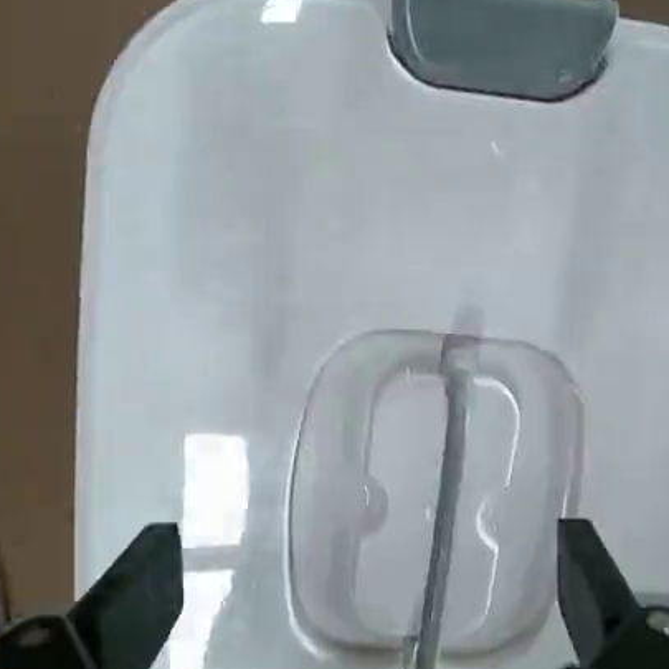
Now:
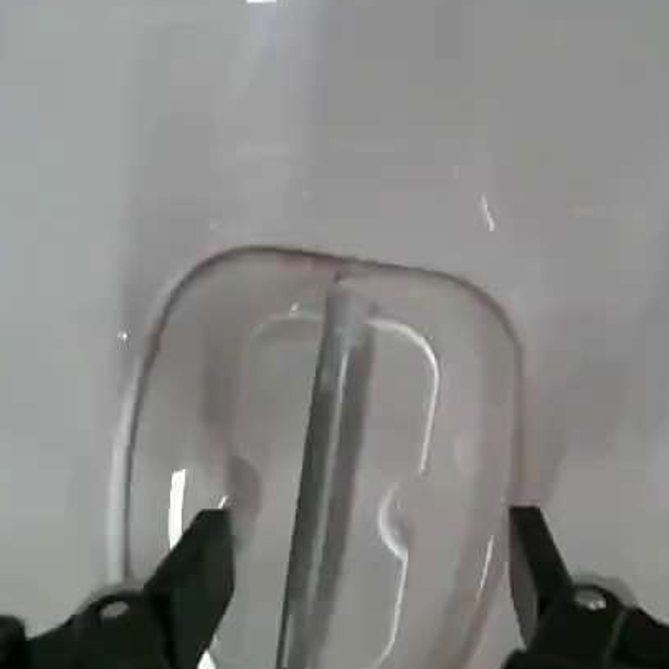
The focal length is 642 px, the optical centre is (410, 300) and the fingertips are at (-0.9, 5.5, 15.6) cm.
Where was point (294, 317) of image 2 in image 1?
[409, 377]
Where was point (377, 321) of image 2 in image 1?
[476, 379]
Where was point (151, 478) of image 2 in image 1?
[306, 499]
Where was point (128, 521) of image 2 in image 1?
[291, 533]
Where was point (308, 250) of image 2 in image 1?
[421, 330]
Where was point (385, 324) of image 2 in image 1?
[482, 381]
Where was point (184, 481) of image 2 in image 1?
[331, 502]
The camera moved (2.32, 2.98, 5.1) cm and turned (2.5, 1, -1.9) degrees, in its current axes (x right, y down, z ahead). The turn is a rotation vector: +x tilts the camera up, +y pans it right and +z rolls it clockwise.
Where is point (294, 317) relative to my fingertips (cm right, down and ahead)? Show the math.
In image 1: (409, 377)
Lens distortion: small
Without the rotation = (409, 377) rotated by (-2.5, -1, 1.9) degrees = (395, 405)
Parallax in x = 395 - 294 = 101 px
Pixels from centre = 395 - 410 = -15 px
Depth = (focal length · move right - pixels from centre · move ahead) / parallax = (642 · 2.32 - (-15) · 5.1) / 101 = (1489.44 - (-76.5)) / 101 = 1565.94 / 101 = 15.5 cm
Right of the camera = (x - centre x) · depth / focal length = (294 - 410) · 15.5 / 642 = -2.8 cm
Down from the camera = (y - centre y) · depth / focal length = (317 - 300) · 15.5 / 642 = 0.4 cm
Offset = (right, down, depth) - fingertips = (-2.8, 0.4, 15.5) - (-0.9, 5.5, 15.6) = (-1.9, -5.1, -0.1) cm
Between the fingers? no
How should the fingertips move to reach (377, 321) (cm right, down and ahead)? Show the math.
In image 1: (476, 379)
Lens distortion: small
Without the rotation = (476, 379) rotated by (-2.5, -1, 1.9) degrees = (462, 409)
Parallax in y = 409 - 321 = 88 px
Pixels from centre = 409 - 300 = 109 px
Depth = (focal length · move down - pixels from centre · move ahead) / parallax = (642 · 2.98 - 109 · 5.1) / 88 = (1913.16 - 555.9) / 88 = 1357.26 / 88 = 15.4 cm
Right of the camera = (x - centre x) · depth / focal length = (377 - 410) · 15.4 / 642 = -0.8 cm
Down from the camera = (y - centre y) · depth / focal length = (321 - 300) · 15.4 / 642 = 0.5 cm
Offset = (right, down, depth) - fingertips = (-0.8, 0.5, 15.4) - (-0.9, 5.5, 15.6) = (0.1, -5.0, -0.2) cm
Between the fingers? no
